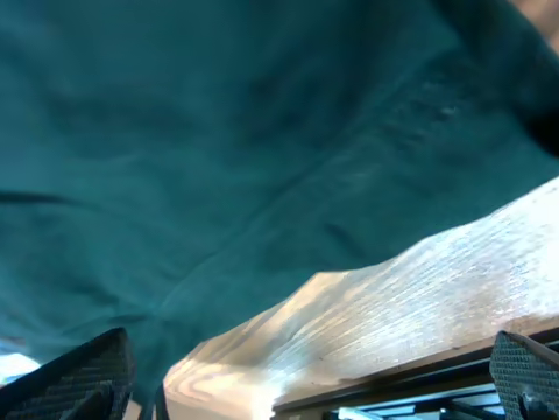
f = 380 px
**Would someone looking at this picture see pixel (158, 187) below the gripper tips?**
No

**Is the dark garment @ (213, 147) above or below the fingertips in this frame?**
Above

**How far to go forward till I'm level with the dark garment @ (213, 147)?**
About 0.04 m

